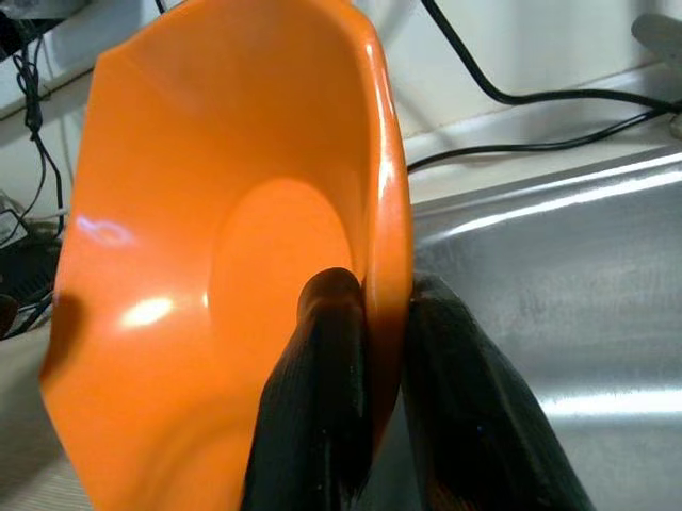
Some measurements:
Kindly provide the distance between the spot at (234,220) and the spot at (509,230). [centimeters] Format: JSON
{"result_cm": 18.5}
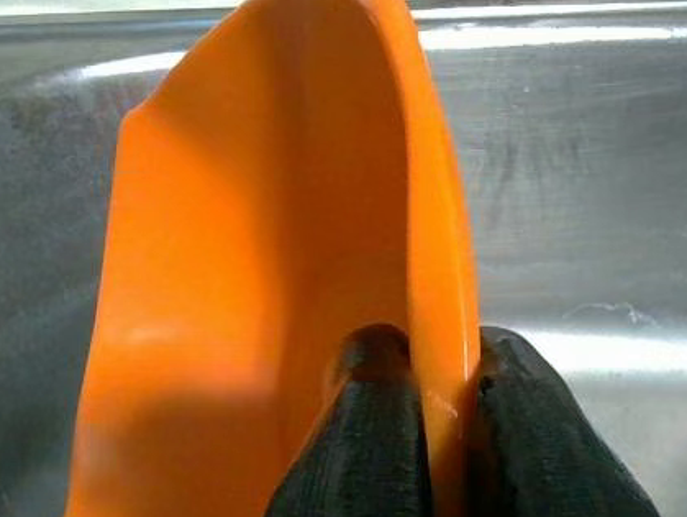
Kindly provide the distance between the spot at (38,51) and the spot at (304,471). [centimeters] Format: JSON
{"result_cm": 26.1}
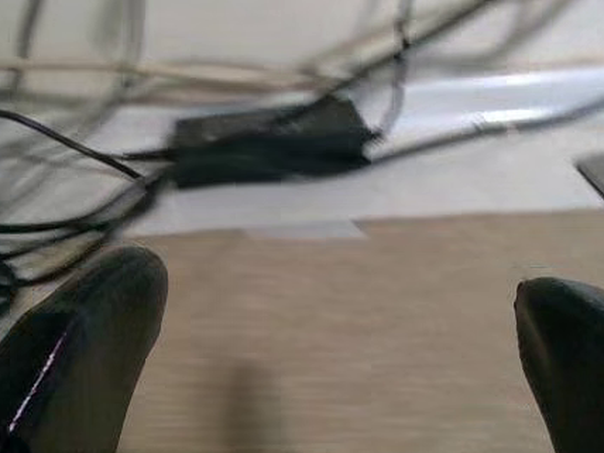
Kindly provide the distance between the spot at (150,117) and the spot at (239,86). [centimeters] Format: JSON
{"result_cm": 7.4}
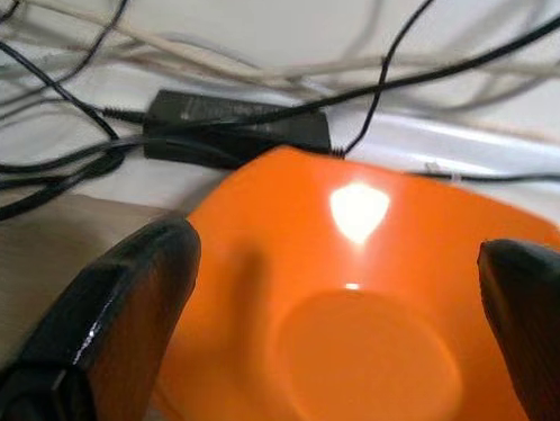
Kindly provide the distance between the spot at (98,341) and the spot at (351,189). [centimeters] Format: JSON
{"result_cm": 21.6}
